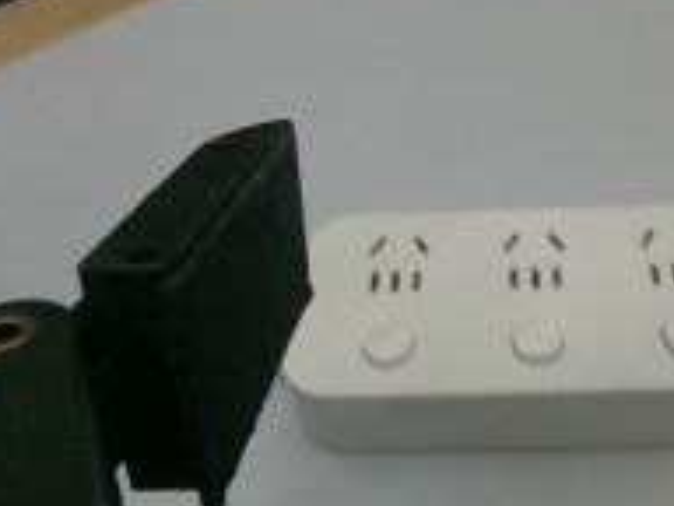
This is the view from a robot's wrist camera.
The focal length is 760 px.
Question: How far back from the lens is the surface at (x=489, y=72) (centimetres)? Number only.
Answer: 34.1

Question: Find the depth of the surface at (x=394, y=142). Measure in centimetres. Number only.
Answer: 32.1

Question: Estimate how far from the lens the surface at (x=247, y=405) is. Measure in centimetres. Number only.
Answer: 9.6

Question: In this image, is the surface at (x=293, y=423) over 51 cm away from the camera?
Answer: Nope.

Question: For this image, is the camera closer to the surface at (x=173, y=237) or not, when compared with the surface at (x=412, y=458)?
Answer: Yep.

